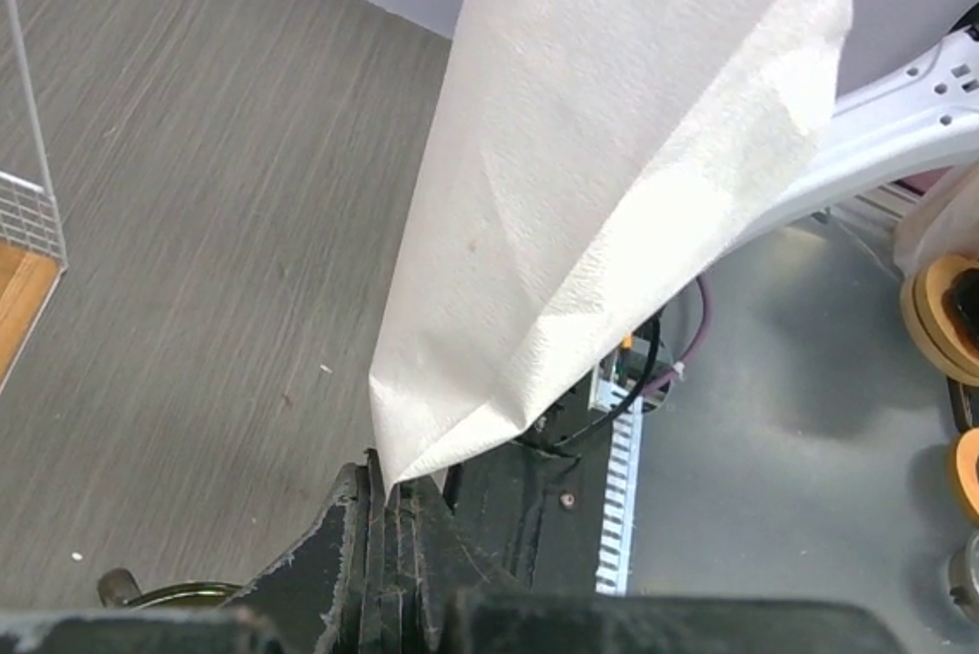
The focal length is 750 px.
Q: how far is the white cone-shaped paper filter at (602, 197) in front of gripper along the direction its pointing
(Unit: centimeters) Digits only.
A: 1.3
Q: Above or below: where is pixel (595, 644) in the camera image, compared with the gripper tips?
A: below
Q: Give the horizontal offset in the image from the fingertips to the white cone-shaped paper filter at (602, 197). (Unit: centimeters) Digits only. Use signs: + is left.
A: -3.4
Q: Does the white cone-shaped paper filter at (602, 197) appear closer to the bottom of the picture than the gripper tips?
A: no
